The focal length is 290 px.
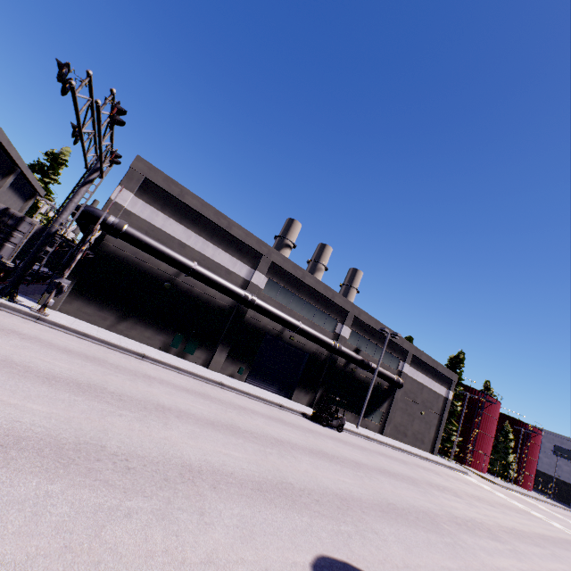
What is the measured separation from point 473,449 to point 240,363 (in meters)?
46.1

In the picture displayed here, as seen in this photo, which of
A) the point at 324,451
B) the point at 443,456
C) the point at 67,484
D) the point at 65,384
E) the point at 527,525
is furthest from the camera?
the point at 443,456

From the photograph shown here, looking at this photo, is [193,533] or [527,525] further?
[527,525]

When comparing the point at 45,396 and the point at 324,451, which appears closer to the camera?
the point at 45,396

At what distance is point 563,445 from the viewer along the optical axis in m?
75.9

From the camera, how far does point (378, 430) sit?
31.6 metres

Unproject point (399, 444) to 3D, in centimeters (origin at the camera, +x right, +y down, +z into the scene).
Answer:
(1195, 1673, 3000)

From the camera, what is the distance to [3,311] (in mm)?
12352

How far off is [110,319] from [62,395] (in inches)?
498

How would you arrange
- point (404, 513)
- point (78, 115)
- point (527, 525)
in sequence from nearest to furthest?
point (404, 513)
point (78, 115)
point (527, 525)

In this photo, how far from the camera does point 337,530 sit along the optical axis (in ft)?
21.4

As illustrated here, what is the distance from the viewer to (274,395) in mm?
23562

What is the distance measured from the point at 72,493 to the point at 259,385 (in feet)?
68.3

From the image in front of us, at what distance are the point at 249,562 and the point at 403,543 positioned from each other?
5360 mm

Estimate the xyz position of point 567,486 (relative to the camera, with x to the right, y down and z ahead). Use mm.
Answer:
(71274, 50782, 72062)

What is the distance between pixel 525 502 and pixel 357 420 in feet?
74.4

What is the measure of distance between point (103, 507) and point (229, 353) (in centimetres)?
1859

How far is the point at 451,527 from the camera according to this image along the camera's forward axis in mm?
10625

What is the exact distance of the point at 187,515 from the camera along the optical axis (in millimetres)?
4754

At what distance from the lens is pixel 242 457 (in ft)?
27.1

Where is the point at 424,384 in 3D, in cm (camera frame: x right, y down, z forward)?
(1751, 1244, 3603)

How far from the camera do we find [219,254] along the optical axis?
22.0 m

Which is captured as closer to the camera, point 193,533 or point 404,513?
point 193,533
